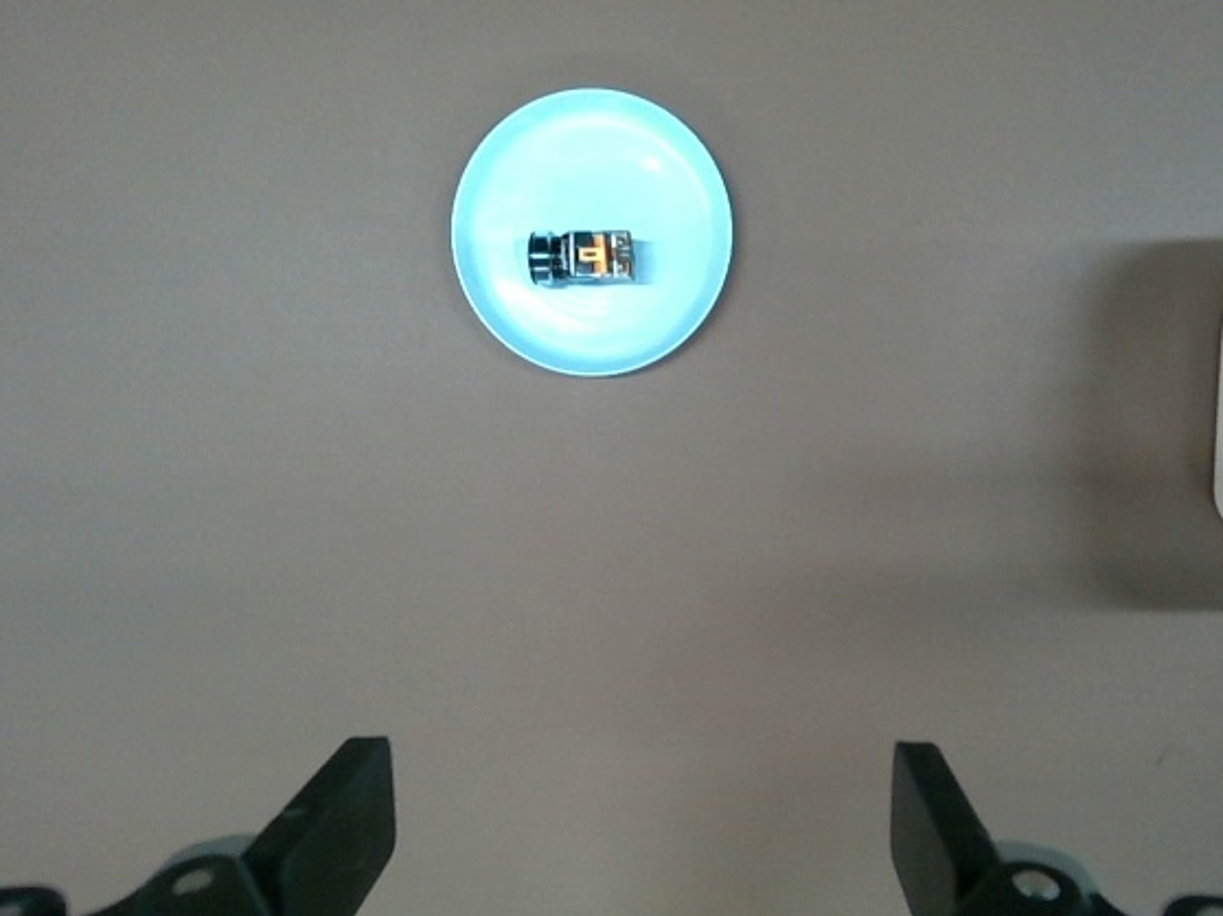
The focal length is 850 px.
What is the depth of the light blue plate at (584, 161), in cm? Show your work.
Actual span ≈ 18.5 cm
Edges: (591, 90), (591, 375)
Apparent span = 375 - 90 = 285 px
Distance from the camera = focal length · actual span / apparent span = 850 · 18.5 / 285 = 55.2 cm
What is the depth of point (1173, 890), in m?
0.62
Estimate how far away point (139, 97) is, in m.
0.57
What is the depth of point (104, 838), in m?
0.63
